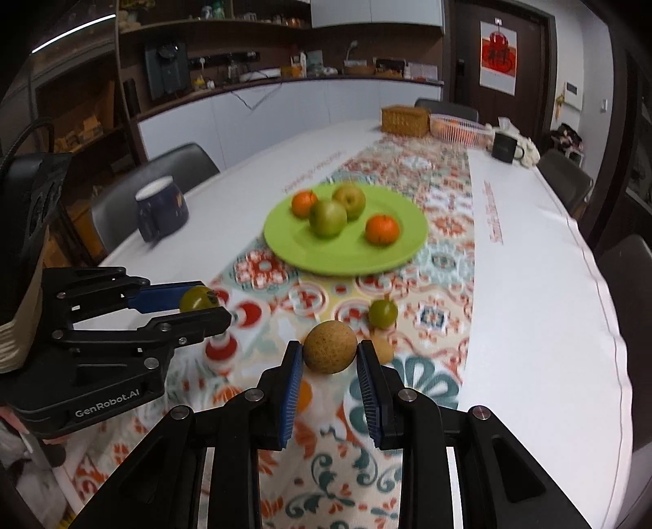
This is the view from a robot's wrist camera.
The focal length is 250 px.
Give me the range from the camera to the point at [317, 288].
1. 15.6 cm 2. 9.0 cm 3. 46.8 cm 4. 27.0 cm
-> 4.
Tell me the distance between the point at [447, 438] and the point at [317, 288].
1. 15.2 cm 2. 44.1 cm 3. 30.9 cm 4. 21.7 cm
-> 4.
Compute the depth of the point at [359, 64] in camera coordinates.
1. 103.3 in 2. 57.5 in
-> 2.
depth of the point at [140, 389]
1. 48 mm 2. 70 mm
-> 2.
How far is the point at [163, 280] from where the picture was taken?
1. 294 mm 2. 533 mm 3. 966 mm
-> 1.
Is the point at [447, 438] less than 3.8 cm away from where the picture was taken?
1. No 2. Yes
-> 1.
